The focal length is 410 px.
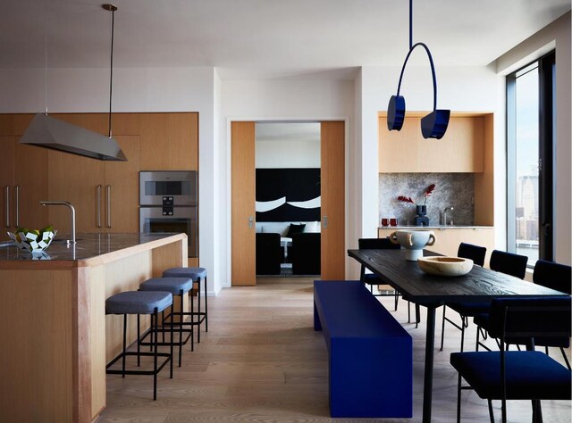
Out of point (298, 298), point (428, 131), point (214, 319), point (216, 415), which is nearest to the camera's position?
point (216, 415)

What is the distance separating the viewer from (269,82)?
225 inches

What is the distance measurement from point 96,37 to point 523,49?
4.59 m

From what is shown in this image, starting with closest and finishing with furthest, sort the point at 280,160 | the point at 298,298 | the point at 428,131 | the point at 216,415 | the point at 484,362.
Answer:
the point at 484,362 → the point at 216,415 → the point at 428,131 → the point at 298,298 → the point at 280,160

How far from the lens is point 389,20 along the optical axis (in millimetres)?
3924

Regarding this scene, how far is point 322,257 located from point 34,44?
431 centimetres

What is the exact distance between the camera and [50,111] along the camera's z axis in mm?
5160

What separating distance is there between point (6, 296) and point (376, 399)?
197 centimetres

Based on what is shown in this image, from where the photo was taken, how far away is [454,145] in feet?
18.1

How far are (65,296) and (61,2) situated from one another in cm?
284

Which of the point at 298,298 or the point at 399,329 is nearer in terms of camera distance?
the point at 399,329

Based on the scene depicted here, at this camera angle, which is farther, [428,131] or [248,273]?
[248,273]

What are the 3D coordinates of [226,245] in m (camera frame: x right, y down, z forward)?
(-0.83, 0.48, 5.75)

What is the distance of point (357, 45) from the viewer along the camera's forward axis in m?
4.54

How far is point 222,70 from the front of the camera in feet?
17.4

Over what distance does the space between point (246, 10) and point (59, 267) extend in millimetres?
2779

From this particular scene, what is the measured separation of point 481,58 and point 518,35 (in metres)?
0.65

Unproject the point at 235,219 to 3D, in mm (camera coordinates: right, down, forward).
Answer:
(-717, 121, 5840)

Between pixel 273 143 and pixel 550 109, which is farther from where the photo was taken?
pixel 273 143

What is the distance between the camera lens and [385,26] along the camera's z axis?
4.05 m

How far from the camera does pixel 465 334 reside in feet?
11.8

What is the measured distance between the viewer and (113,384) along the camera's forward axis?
2.62 meters

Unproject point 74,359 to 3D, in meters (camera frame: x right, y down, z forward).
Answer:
(-1.04, 0.73, 2.03)
